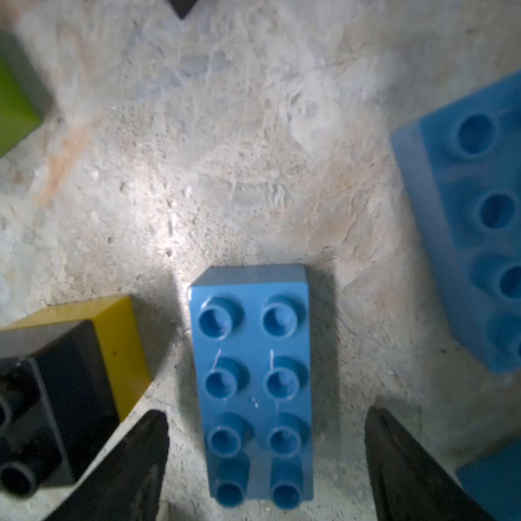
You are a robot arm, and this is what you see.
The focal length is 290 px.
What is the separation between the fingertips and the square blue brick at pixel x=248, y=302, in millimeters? Close to 45 millimeters.
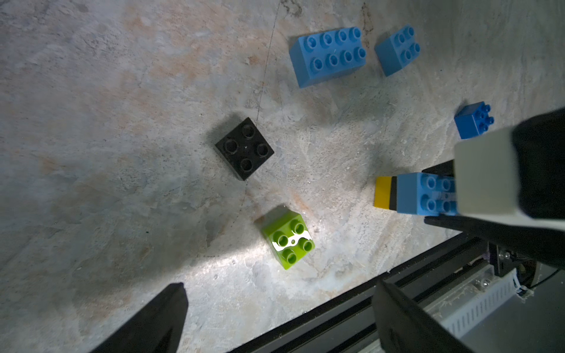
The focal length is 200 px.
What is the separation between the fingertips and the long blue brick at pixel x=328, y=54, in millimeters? Close to 171 millimeters.
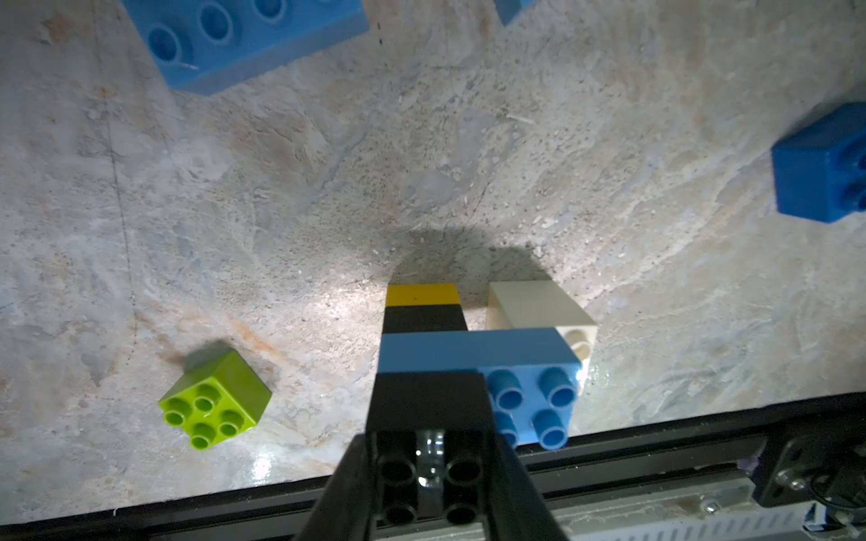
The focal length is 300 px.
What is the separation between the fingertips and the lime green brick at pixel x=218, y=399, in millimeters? Close to 104 millimeters.
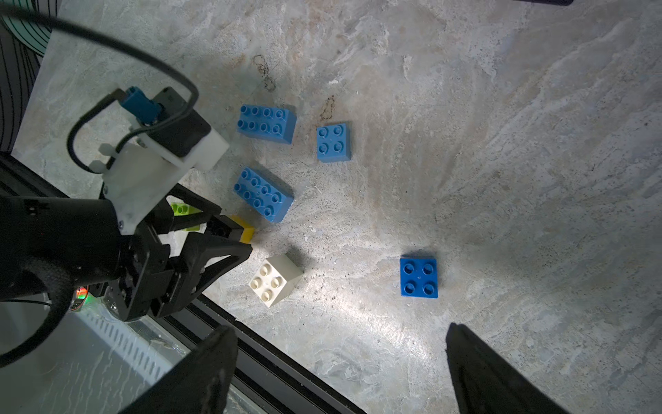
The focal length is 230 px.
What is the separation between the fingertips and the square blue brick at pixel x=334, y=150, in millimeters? Close to 173 millimeters.
